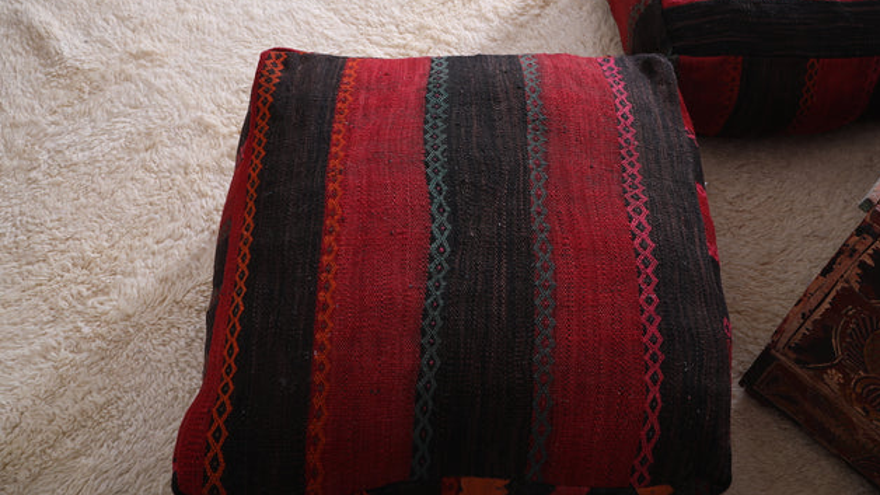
(1) Estimate the distance from the camera to the dark striped pouf @ (460,303). (in m)
Solution: 0.94 meters
(2) Say the depth of the spot at pixel (107,411). (in m)
Solution: 1.22 meters
(3) The spot at pixel (51,262) or the spot at pixel (328,160): which one is farther away from the camera?
Solution: The spot at pixel (51,262)
